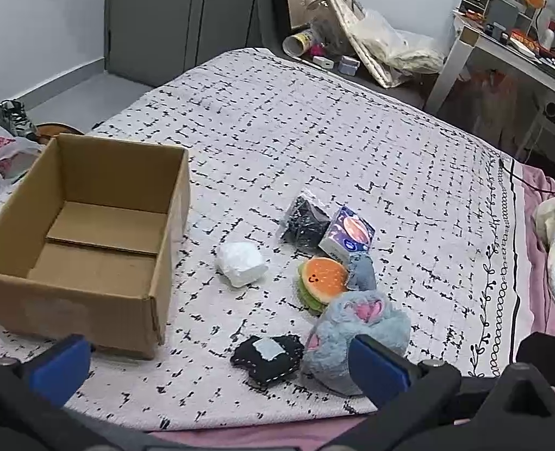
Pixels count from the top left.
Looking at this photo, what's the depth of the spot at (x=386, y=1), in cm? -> I'd say 112 centimeters.
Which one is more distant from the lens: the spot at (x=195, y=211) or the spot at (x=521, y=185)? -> The spot at (x=521, y=185) is farther.
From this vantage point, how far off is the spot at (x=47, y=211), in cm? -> Approximately 38 centimeters.
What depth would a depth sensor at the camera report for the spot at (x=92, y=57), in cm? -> The depth is 158 centimeters.
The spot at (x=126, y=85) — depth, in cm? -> Looks like 163 centimeters.
